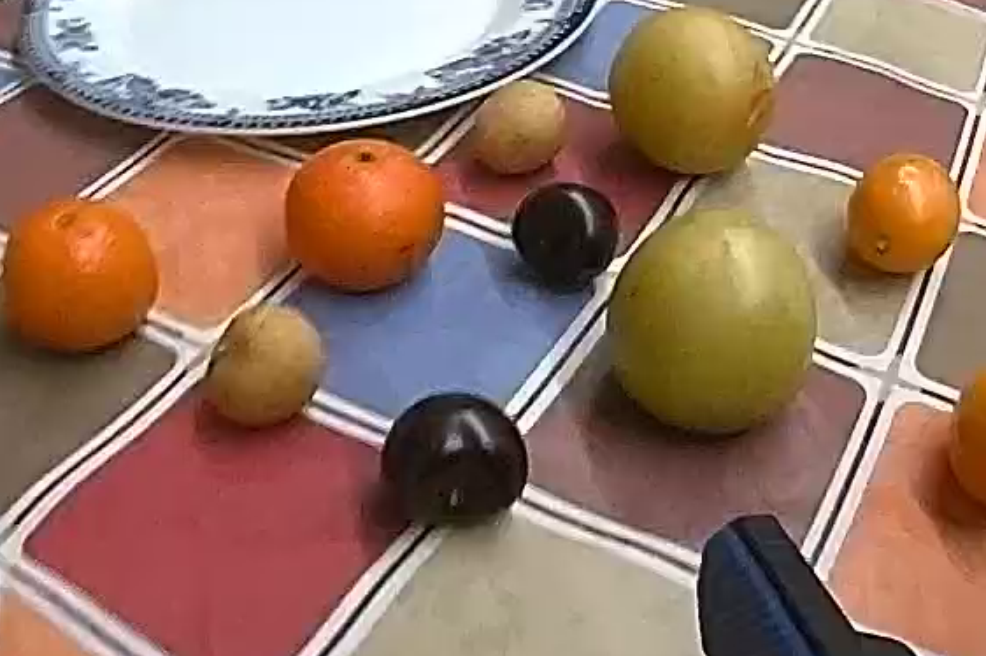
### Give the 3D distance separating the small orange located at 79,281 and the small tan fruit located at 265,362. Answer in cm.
Roughly 5.1 cm.

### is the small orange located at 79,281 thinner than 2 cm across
Nope.

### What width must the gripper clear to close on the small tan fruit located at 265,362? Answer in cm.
Roughly 2.4 cm.

